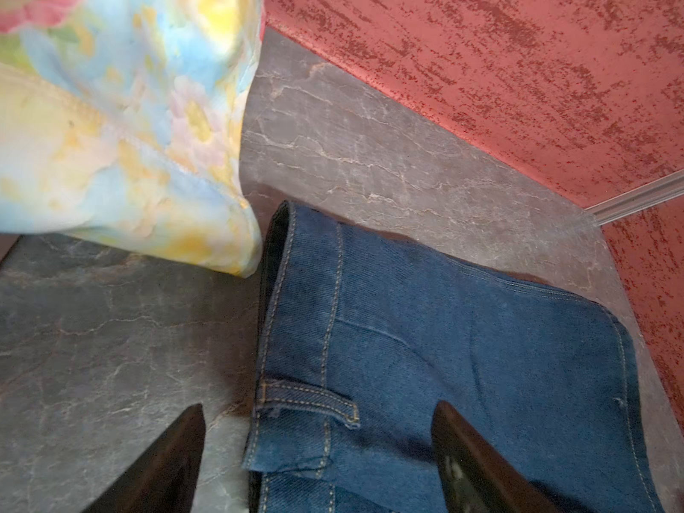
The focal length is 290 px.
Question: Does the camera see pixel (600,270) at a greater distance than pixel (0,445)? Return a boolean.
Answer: True

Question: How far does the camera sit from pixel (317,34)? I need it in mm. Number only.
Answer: 353

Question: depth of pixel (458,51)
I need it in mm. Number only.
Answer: 378

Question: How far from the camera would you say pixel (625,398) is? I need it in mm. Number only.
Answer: 349

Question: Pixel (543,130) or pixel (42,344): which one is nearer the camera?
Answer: pixel (42,344)

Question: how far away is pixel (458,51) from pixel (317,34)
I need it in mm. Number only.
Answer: 180

